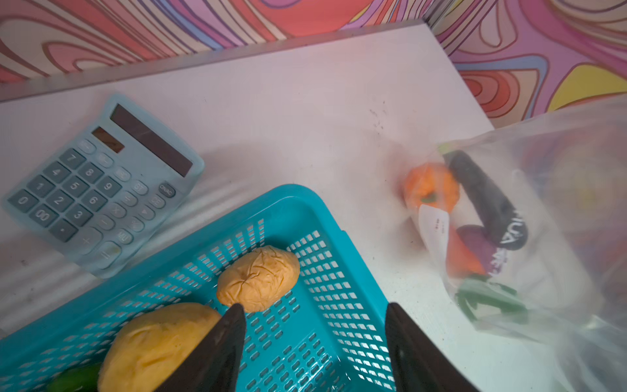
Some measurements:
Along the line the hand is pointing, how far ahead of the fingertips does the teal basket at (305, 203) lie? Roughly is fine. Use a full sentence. Moving straight along its axis, the tool tip reaches the level of the teal basket at (305, 203) after 11 centimetres.
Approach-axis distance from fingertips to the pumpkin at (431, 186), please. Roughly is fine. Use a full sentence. Along where the gripper points, the separation between its tips and the pumpkin at (431, 186) is 21 centimetres.
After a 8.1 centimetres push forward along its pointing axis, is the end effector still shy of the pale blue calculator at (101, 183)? Yes
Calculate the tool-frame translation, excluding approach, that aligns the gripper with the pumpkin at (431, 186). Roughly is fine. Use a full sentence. The in-plane displacement from the gripper axis to the pumpkin at (431, 186) amounts to 16 centimetres right and 4 centimetres down.
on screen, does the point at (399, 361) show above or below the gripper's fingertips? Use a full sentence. In the image, the point at (399, 361) is below the gripper's fingertips.
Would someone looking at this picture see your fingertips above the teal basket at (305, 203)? No.
